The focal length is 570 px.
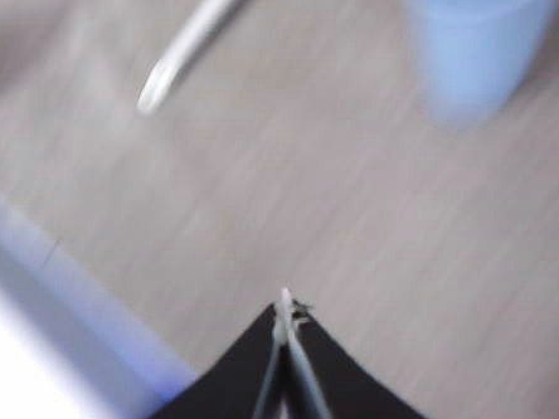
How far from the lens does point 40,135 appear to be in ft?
1.498

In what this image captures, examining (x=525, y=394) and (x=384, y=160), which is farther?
(x=384, y=160)

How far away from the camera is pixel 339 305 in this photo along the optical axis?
0.335m

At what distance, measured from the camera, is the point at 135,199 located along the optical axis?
407 millimetres

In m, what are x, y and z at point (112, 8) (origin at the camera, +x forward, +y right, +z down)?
(0.499, -0.146, -0.176)

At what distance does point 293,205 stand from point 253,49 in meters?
0.141

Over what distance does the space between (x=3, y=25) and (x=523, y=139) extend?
1.508 feet

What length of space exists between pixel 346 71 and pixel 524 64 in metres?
0.126

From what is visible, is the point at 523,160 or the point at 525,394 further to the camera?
the point at 523,160

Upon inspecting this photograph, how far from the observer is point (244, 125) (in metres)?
0.410

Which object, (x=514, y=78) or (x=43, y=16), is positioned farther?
(x=43, y=16)

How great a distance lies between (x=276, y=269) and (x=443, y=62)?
16.0cm

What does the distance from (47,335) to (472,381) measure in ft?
0.880

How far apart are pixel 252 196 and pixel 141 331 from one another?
0.112m

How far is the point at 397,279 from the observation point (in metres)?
0.333

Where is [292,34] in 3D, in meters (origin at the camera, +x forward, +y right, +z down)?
(0.434, 0.010, -0.134)

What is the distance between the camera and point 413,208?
349 mm

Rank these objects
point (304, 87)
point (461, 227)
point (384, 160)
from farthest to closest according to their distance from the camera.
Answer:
point (304, 87) > point (384, 160) > point (461, 227)

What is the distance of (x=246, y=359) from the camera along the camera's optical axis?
0.101m

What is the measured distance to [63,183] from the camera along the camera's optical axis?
43.0 cm

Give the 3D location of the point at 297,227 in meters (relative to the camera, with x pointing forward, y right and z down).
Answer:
(0.364, 0.012, 0.011)

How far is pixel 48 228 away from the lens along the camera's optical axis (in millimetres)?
415

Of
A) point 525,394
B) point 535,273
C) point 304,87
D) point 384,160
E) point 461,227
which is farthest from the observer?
point 304,87
